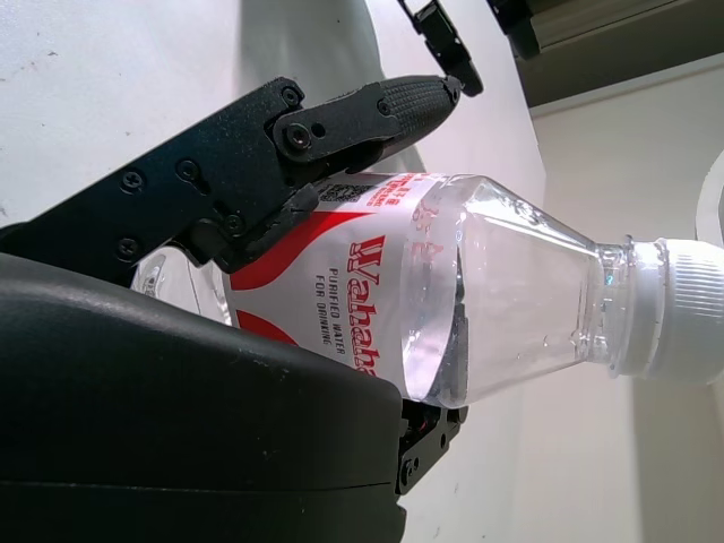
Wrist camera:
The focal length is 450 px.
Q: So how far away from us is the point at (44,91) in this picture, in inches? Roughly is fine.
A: 6 inches.
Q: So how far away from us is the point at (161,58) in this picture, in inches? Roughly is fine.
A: 8 inches.
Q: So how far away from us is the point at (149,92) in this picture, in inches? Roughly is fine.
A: 8 inches.
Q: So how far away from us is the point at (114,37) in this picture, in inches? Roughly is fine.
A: 7 inches.
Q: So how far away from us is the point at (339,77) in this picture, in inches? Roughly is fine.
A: 13 inches.
